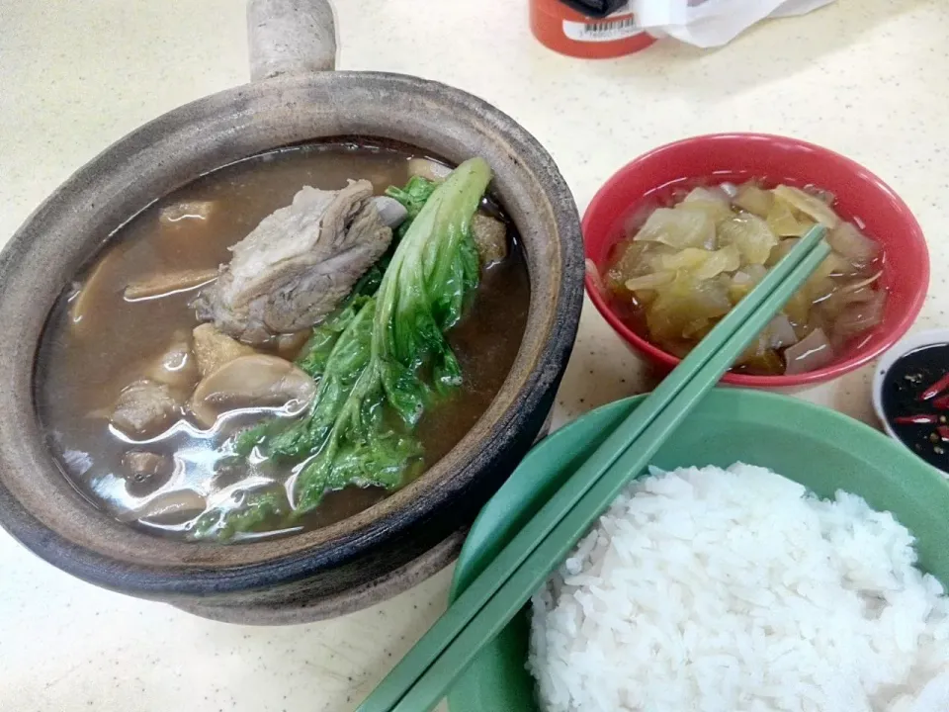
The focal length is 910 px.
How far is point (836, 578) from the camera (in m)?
0.26
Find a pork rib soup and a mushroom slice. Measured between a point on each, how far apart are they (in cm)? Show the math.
Pork rib soup: at (285, 340), depth ≈ 29.1 cm
Mushroom slice: at (251, 388), depth ≈ 27.6 cm
Gap in the image plane ≈ 1.6 cm
Depth gap = 29.1 - 27.6 = 1.5 cm
Straight-line distance = √(gap in the image plane² + depth gap²) = √(1.6² + 1.5²) = 2.2 cm
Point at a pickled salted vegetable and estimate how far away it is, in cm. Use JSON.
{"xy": [733, 262], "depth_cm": 29.2}
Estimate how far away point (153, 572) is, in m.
0.21
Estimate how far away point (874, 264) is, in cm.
30.4
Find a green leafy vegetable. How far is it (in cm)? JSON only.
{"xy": [382, 354], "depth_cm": 27.5}
